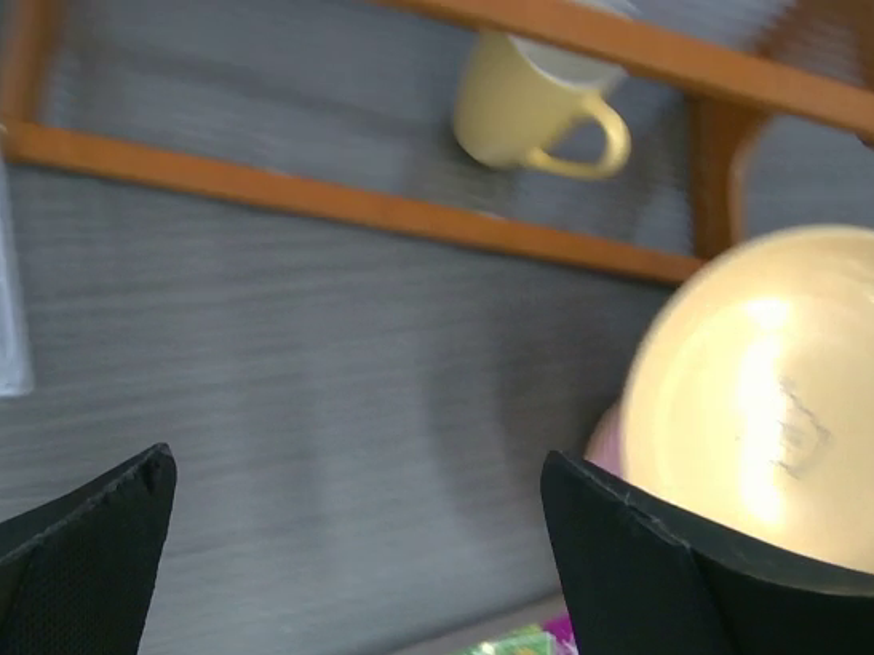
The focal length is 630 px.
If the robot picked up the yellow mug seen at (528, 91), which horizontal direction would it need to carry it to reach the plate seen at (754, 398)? Right
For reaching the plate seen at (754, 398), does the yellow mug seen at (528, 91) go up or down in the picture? Down
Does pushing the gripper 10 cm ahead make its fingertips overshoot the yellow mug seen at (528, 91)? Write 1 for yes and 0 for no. 0
